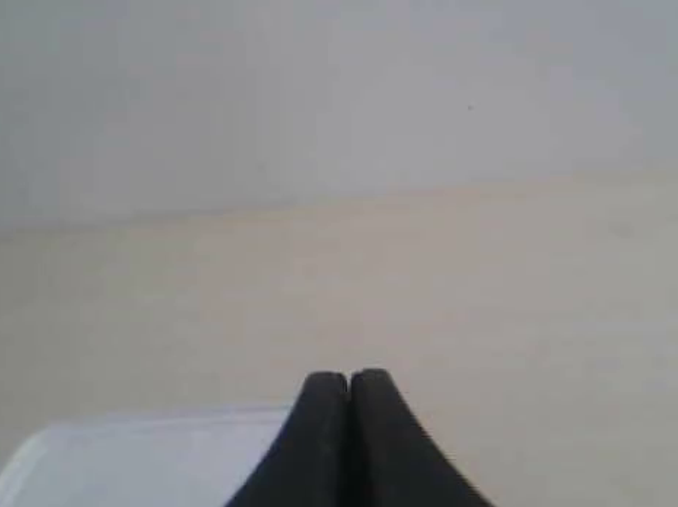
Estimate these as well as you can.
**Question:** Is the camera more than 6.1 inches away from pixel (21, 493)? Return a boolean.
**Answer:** True

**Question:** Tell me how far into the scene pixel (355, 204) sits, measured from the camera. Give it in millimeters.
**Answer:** ~718 millimeters

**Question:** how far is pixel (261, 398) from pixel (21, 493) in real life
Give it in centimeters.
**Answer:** ~15.0 centimeters

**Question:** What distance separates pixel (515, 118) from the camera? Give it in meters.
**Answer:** ~0.675 meters

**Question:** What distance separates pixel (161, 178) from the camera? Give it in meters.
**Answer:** ~0.708 meters

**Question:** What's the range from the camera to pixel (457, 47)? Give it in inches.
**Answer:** ~25.2 inches

